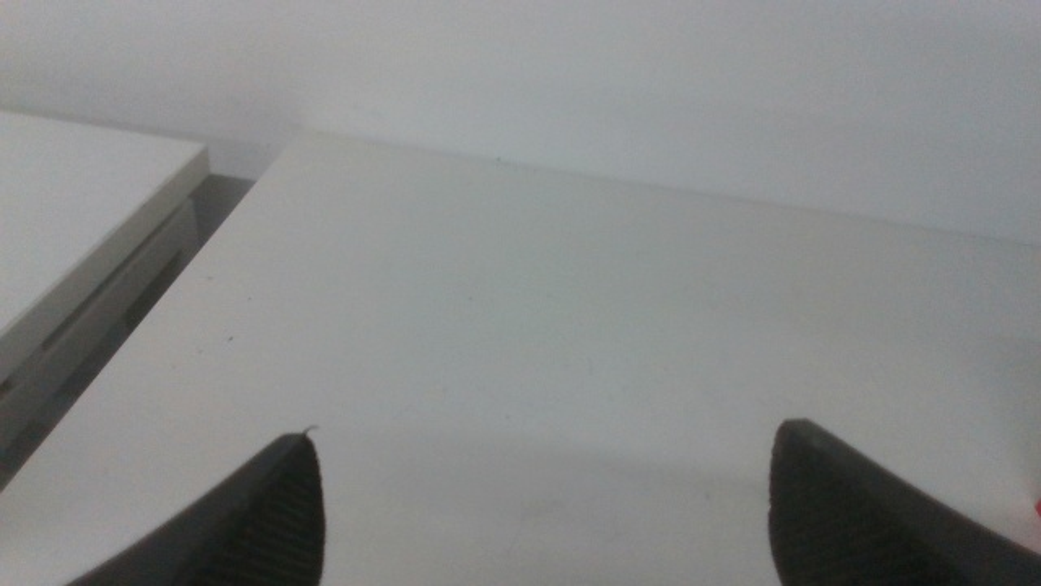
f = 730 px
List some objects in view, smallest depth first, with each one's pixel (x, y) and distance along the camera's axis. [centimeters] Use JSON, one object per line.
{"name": "white table", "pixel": [505, 373], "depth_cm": 40.6}
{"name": "white table", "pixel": [90, 217], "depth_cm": 48.4}

